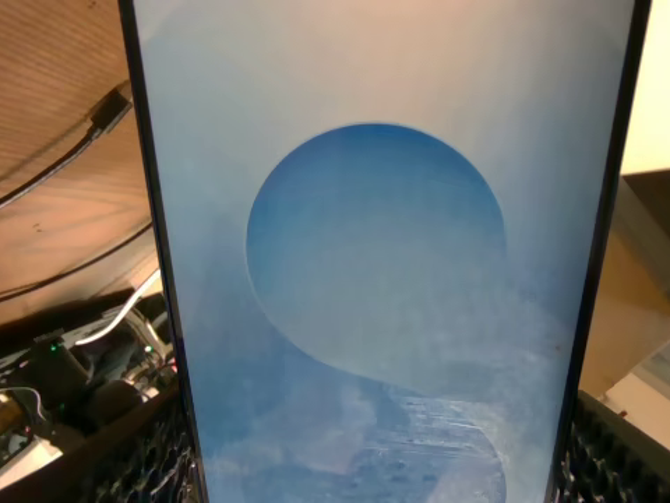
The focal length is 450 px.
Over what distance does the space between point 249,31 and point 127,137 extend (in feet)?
0.968

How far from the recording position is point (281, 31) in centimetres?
6.4

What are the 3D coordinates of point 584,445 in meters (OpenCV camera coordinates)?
(0.044, 0.034, 0.076)

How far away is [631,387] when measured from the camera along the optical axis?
2.572 m

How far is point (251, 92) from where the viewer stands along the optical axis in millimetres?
67

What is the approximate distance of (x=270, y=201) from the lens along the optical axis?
0.072 meters

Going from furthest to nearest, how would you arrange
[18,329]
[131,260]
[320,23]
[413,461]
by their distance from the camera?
[131,260] → [18,329] → [413,461] → [320,23]

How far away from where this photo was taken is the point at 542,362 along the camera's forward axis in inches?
3.02

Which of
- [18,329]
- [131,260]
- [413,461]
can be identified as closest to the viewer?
[413,461]

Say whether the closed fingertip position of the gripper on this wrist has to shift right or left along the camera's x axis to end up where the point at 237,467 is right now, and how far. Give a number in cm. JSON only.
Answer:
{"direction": "left", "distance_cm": 2.7}

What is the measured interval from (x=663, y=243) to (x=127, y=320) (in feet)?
3.423

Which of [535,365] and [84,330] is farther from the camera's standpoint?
[84,330]

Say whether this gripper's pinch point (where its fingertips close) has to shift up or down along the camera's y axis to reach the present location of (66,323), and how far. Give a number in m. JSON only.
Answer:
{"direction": "down", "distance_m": 0.053}

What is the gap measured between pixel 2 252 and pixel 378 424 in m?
0.367

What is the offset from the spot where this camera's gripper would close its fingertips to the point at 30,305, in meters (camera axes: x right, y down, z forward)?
(-0.314, 0.020, 0.391)

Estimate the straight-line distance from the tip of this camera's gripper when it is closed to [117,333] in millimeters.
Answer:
648

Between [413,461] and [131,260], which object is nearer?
[413,461]

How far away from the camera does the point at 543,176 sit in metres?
0.067

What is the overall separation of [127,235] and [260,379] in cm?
46.6

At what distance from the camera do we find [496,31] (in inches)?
2.41

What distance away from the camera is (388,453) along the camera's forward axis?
0.281ft

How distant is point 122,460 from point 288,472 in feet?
0.102

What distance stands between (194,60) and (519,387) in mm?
75

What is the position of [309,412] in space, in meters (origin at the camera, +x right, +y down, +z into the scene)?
(-0.005, 0.030, 0.084)

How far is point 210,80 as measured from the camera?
2.64 inches

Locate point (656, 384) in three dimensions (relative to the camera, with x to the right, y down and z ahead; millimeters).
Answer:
(1903, 791, 2486)

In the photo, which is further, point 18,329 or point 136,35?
point 18,329
